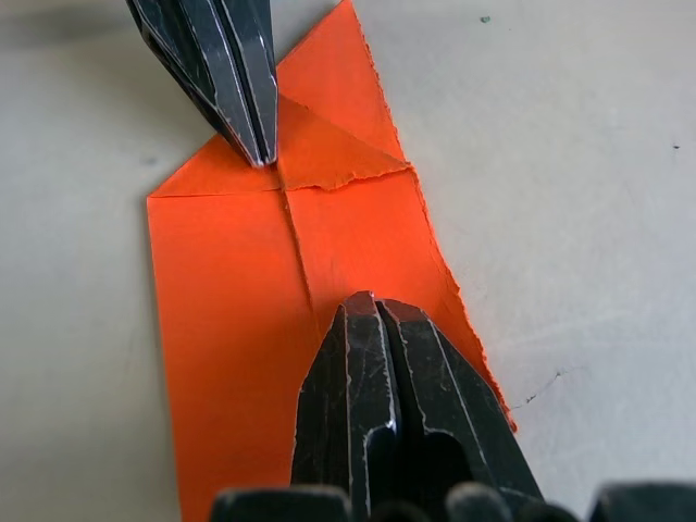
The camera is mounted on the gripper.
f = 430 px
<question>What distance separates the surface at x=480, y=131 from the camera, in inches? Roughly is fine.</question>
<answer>~5 inches</answer>
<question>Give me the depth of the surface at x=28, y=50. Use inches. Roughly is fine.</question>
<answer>~5 inches</answer>
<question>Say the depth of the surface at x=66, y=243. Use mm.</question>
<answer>~106 millimetres</answer>
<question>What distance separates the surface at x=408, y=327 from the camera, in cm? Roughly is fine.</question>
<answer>~8 centimetres</answer>
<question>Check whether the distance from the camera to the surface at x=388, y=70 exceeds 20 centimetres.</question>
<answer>no</answer>
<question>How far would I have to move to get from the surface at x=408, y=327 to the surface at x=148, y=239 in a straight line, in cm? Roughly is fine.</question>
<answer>~7 centimetres</answer>
